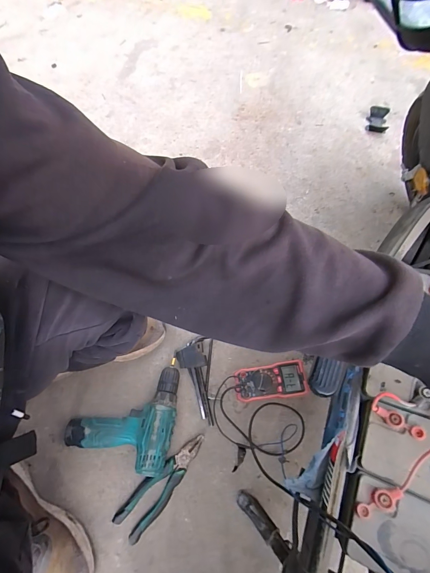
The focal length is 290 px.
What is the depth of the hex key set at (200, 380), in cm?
59.8
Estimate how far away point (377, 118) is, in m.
0.899
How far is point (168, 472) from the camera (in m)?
0.519
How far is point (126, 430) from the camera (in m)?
0.538
